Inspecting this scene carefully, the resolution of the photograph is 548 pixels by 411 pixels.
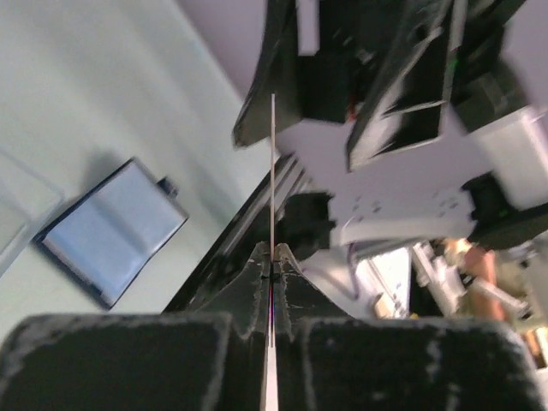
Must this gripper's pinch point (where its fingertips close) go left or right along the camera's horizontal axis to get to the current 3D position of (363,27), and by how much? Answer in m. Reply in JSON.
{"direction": "right", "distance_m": 0.058}

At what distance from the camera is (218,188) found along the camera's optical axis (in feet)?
1.97

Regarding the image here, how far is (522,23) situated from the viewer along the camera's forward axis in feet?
1.93

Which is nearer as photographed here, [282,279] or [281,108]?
[282,279]

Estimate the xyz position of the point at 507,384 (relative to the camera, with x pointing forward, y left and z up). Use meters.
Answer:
(0.030, -0.020, -0.015)

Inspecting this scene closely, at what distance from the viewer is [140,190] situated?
43.4 cm

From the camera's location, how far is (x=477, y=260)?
1.34 m

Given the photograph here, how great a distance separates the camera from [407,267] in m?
1.19

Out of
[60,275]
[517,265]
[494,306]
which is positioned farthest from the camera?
[494,306]

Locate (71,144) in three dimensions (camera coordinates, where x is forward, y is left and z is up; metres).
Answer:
(0.420, 0.231, 0.070)

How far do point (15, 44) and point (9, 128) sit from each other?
0.11 metres

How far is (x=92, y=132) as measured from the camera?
448 millimetres

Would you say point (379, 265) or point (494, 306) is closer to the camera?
point (379, 265)

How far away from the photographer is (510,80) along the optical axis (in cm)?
30.3

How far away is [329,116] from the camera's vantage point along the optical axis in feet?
0.89

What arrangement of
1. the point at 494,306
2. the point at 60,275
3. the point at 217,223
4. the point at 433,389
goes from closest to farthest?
1. the point at 433,389
2. the point at 60,275
3. the point at 217,223
4. the point at 494,306

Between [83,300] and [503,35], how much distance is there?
44.3 centimetres

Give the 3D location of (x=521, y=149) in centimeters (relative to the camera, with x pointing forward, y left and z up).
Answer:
(37.0, -25.2, 5.7)

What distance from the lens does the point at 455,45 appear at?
203 millimetres

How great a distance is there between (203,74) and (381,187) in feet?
1.47

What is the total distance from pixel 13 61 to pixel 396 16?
0.40 metres

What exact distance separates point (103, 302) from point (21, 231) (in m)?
0.10

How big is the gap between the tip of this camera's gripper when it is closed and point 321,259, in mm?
629

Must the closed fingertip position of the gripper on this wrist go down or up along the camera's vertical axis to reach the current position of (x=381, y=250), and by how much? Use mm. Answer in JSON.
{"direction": "down", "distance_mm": 81}

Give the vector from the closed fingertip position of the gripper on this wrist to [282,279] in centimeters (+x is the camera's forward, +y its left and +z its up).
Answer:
(-4.4, -0.3, -0.2)

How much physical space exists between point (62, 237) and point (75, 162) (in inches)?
3.78

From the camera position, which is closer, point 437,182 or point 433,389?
point 433,389
